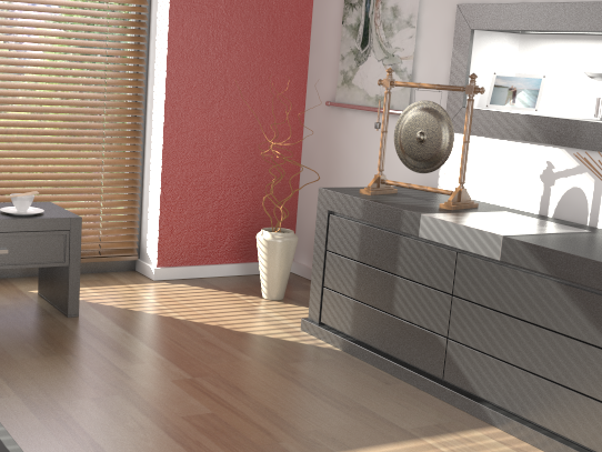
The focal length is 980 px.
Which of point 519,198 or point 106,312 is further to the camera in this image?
point 106,312

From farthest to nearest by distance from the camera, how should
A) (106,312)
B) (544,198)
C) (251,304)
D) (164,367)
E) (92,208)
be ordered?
(92,208) → (251,304) → (106,312) → (544,198) → (164,367)

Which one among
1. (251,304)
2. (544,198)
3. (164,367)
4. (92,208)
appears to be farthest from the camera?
(92,208)

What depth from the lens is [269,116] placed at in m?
5.01

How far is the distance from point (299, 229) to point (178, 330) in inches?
54.1

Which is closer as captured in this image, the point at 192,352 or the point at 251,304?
the point at 192,352

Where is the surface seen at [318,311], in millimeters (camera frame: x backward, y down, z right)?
(-4058, 353, 69)

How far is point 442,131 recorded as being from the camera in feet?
12.3

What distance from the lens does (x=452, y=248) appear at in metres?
3.40

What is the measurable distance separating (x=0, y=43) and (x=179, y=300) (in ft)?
4.65

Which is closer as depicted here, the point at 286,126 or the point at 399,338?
the point at 399,338

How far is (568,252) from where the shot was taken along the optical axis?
116 inches

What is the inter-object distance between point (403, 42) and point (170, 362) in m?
1.81

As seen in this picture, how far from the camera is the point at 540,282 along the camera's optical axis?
3.04 metres

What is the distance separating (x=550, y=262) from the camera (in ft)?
9.86

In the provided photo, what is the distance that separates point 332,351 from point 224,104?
5.11 feet

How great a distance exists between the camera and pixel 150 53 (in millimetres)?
4806

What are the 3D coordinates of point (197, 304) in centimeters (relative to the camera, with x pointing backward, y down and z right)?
(-441, 36, -47)

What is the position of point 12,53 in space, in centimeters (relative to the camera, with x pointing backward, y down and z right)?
(-443, -78, -131)

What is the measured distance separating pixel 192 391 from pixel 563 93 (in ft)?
6.29

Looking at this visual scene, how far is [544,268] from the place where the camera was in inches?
119

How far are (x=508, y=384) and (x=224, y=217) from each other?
2.17m

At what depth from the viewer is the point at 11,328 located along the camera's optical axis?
3816 mm
